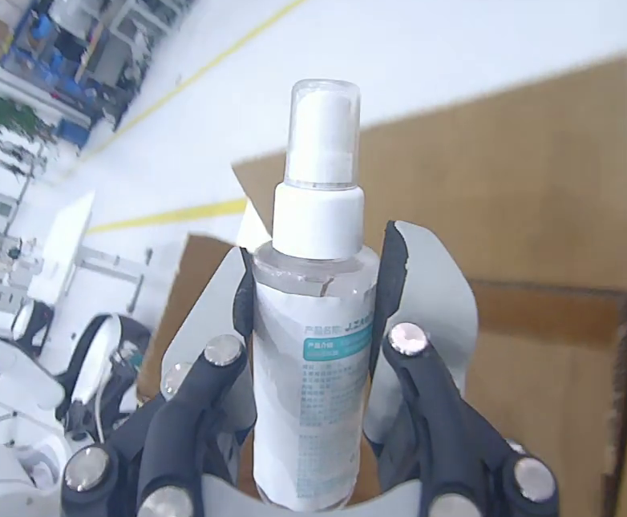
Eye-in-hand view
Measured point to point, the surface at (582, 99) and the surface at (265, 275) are 0.15 m apart.
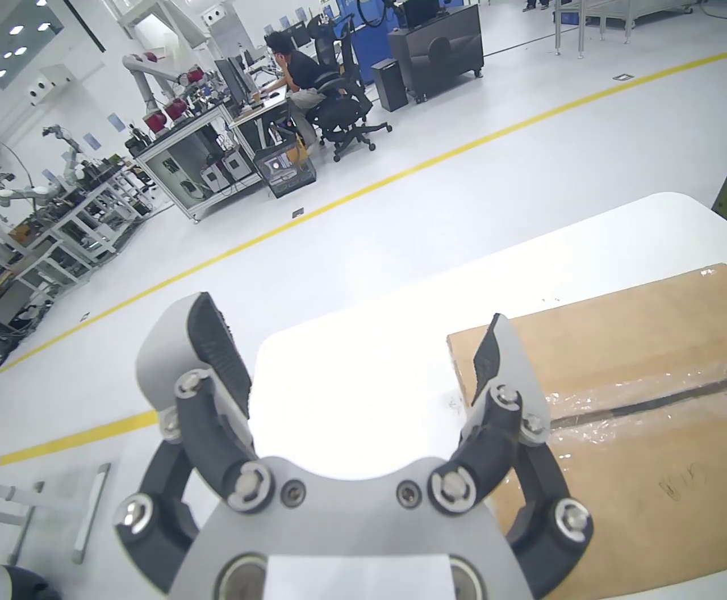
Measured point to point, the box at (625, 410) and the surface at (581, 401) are 0.03 m apart.
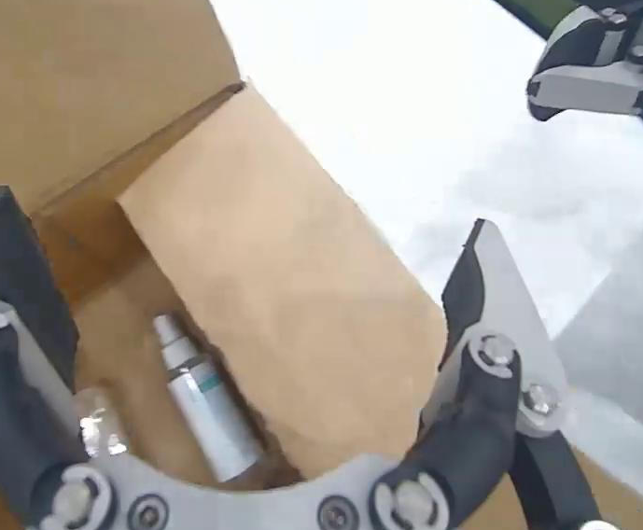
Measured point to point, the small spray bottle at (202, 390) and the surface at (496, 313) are 0.27 m apart.
